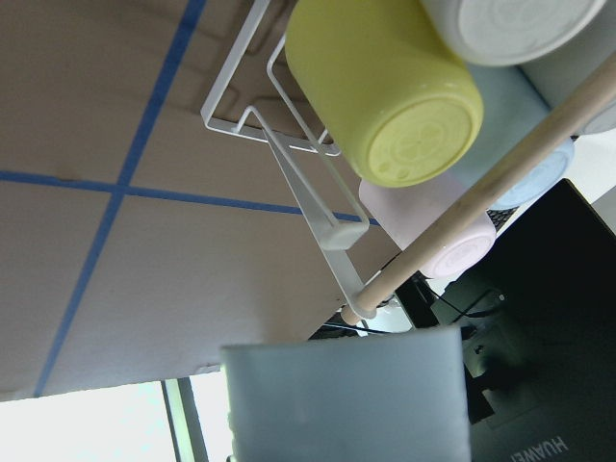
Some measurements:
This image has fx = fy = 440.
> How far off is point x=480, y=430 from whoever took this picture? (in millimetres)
Depth: 701 mm.
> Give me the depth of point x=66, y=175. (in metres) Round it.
Point x=66, y=175 sits about 0.33 m away.
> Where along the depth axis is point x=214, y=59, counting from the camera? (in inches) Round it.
Close to 12 in.
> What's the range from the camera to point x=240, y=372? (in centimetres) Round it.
Approximately 11 cm.
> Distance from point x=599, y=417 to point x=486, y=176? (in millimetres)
Looks like 492 mm.
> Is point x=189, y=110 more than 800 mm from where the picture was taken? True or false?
False
